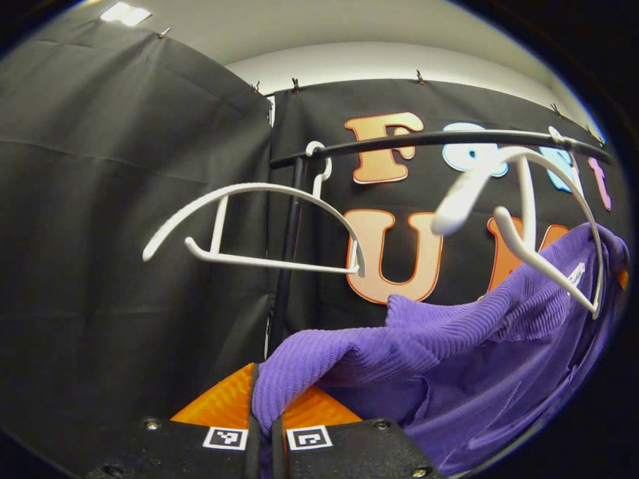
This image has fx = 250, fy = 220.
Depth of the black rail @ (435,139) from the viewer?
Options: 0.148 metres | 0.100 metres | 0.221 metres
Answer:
0.221 metres
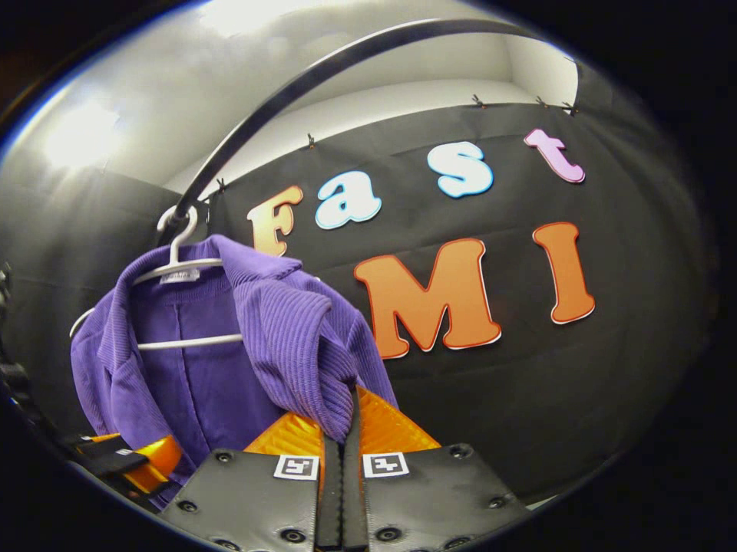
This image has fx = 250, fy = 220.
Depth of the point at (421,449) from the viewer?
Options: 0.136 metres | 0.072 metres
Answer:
0.072 metres
